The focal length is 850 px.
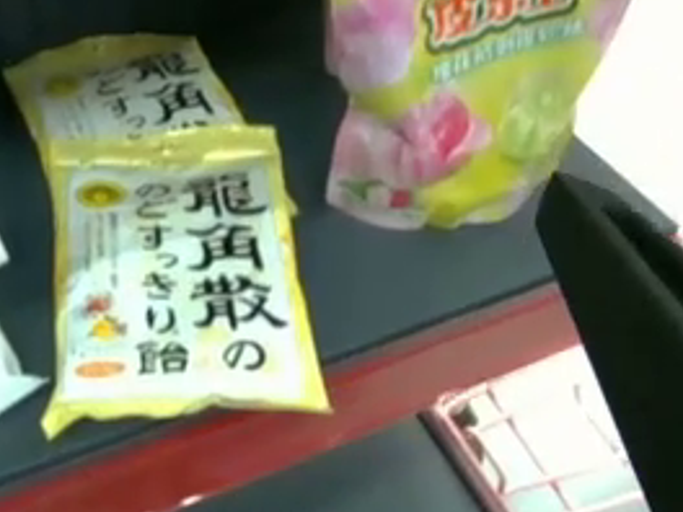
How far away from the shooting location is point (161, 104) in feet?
1.67

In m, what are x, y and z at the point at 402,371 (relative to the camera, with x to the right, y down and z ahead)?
(0.028, 0.059, 0.452)

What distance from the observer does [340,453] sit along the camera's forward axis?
83.0 cm

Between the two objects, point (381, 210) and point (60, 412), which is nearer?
point (60, 412)

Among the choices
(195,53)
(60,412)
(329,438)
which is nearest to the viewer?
(60,412)

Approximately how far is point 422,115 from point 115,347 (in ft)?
0.64

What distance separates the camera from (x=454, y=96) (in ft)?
1.48

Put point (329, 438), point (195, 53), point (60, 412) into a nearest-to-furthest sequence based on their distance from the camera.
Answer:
1. point (60, 412)
2. point (329, 438)
3. point (195, 53)

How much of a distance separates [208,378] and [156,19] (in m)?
0.29

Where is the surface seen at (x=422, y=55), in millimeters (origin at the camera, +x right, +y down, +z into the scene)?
(37, -98, 434)

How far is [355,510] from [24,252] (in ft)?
1.53

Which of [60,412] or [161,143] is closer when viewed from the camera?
[60,412]

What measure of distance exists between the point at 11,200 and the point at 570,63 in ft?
1.01

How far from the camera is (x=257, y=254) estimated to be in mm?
436

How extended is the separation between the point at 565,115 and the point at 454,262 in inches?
3.90

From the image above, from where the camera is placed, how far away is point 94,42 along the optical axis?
0.55 meters

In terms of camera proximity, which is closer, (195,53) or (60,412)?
(60,412)

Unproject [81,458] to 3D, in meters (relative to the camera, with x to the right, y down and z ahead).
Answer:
(-0.116, 0.092, 0.367)

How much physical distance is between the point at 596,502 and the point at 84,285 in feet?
2.00

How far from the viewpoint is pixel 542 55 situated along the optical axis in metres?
0.46

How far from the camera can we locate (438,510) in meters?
0.81

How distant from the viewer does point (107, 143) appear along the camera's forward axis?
0.48 metres

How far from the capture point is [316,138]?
539 millimetres
